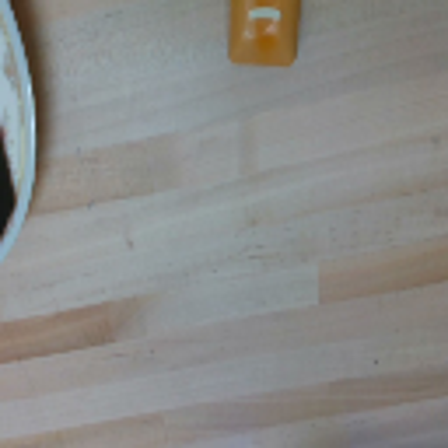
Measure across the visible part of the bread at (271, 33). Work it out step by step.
Actual span: about 4.4 cm
Edge pixels: (229, 33), (295, 33)
Span in pixels = 295 - 229 = 66 px
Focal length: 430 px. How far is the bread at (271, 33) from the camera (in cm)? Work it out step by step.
Distance = focal length * actual span / span in pixels = 430 * 4.4 / 66 = 28.7 cm
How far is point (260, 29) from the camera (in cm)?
28.2
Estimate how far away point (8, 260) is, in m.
0.361
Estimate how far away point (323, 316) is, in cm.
38.3
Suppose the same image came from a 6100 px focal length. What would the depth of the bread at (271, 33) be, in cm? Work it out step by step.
Distance = focal length * actual span / span in pixels = 6100 * 4.4 / 66 = 406.7 cm
